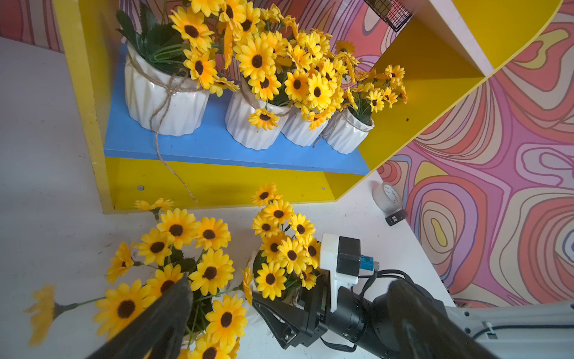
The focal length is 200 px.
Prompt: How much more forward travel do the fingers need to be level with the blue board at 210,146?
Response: About 0.210 meters along the axis.

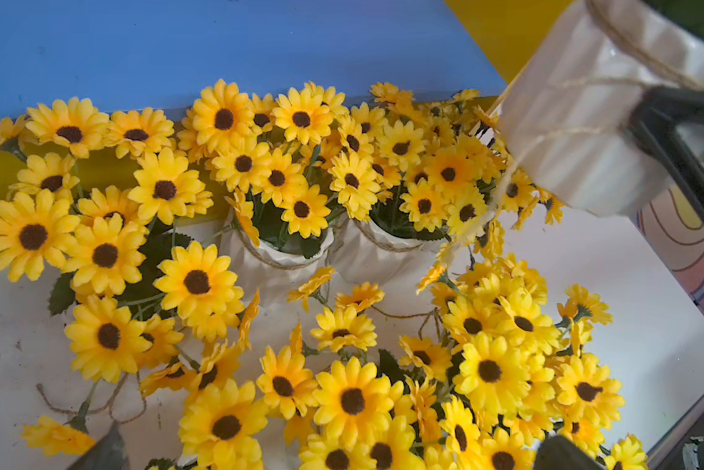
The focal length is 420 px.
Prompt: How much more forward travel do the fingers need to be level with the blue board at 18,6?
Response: About 0.227 meters along the axis.

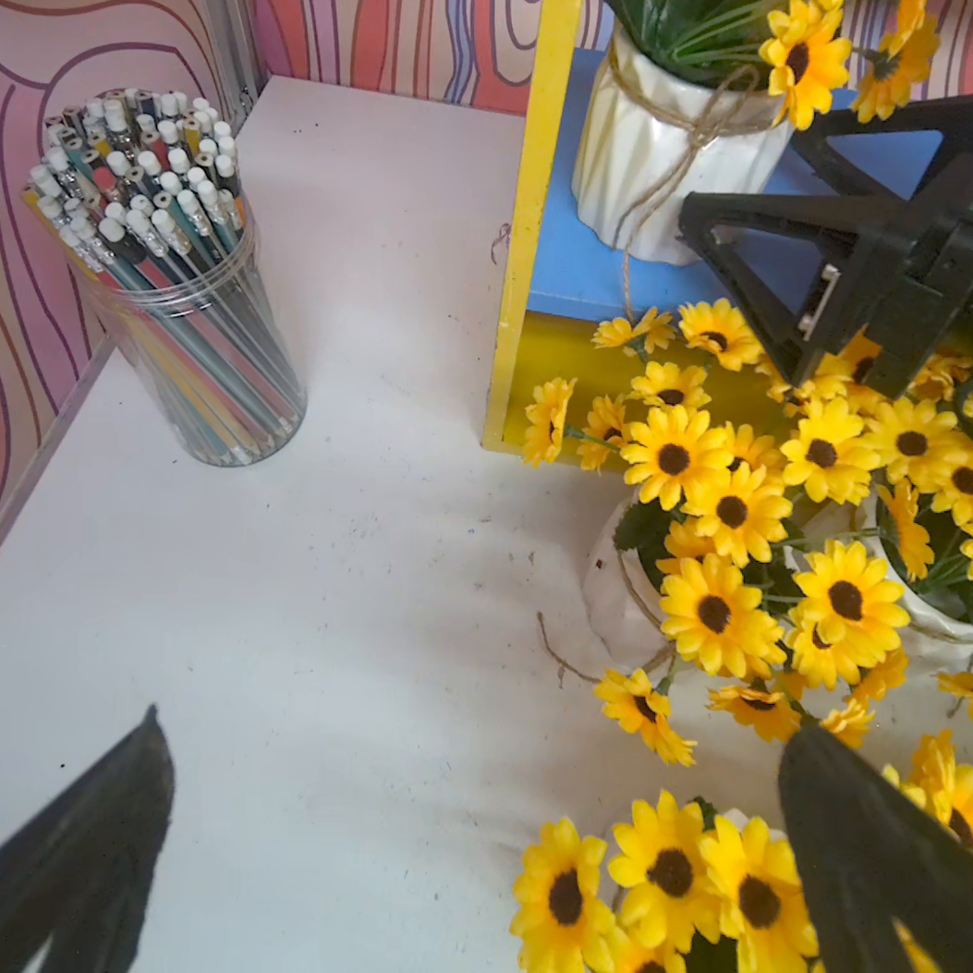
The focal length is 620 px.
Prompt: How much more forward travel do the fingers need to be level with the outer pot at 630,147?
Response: About 0.217 meters along the axis.

